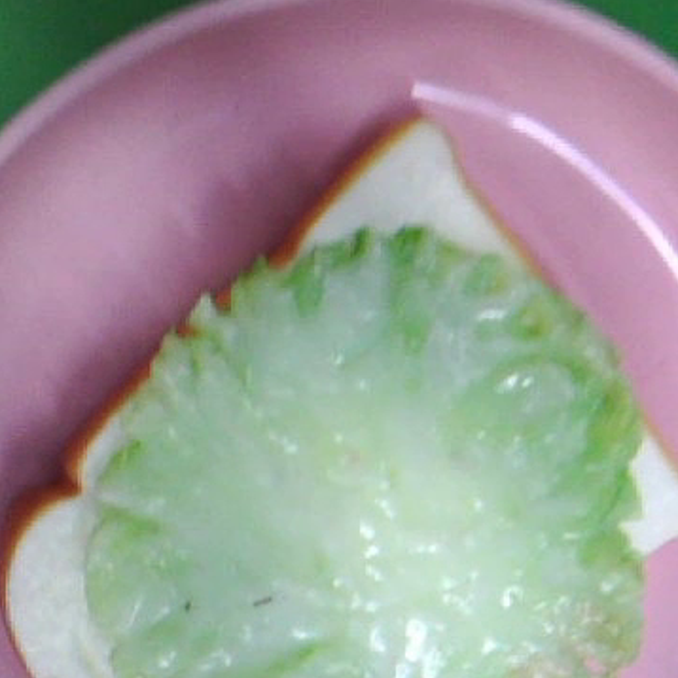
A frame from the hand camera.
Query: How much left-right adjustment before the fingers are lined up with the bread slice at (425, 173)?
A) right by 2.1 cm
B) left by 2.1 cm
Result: A
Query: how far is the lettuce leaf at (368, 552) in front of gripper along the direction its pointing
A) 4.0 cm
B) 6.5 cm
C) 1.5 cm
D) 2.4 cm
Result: B
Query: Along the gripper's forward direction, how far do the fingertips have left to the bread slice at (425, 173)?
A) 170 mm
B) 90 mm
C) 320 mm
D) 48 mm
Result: B
